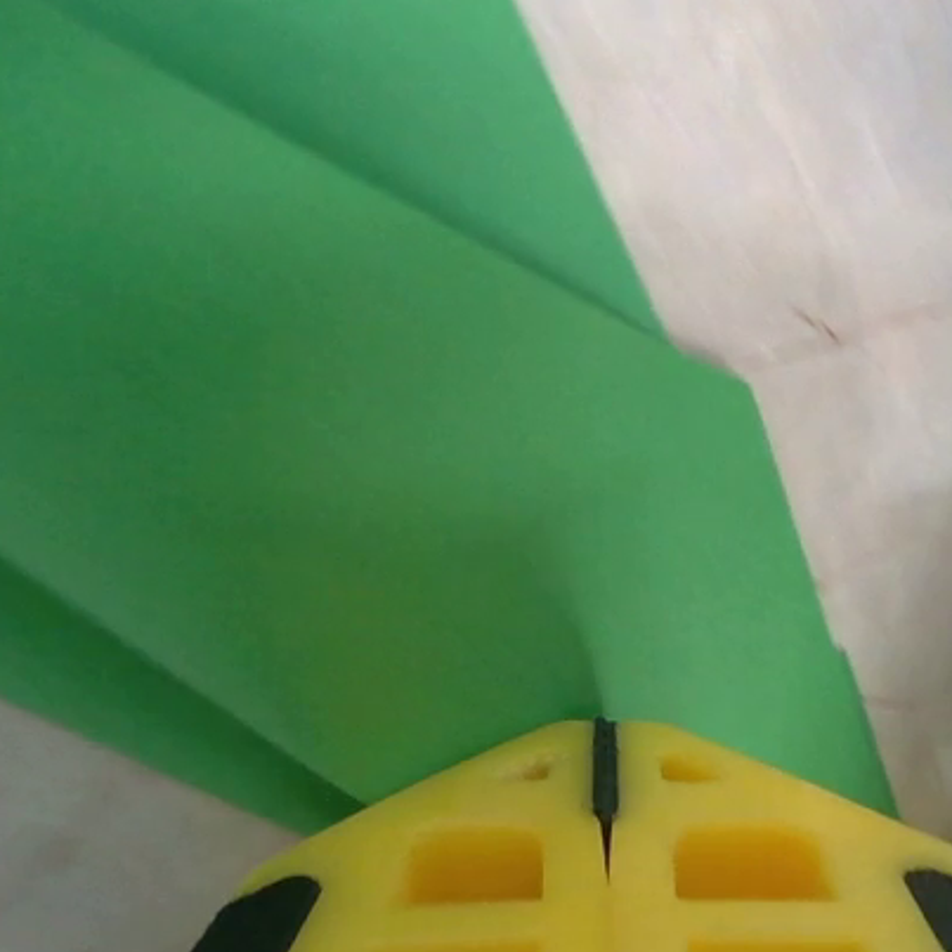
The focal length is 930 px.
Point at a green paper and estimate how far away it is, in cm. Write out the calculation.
Position in the image: (419, 513)
Opposite edges: (195, 691), (446, 227)
Size in pixels = √((446 − 195)² + (691 − 227)²) = 528 px
Physical size ≈ 4.1 cm
Distance from the camera = focal length × physical size / size in pixels = 930 × 4.1 / 528 = 7.2 cm
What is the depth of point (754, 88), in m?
0.098
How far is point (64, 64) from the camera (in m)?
0.062
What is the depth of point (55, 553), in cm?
6.4
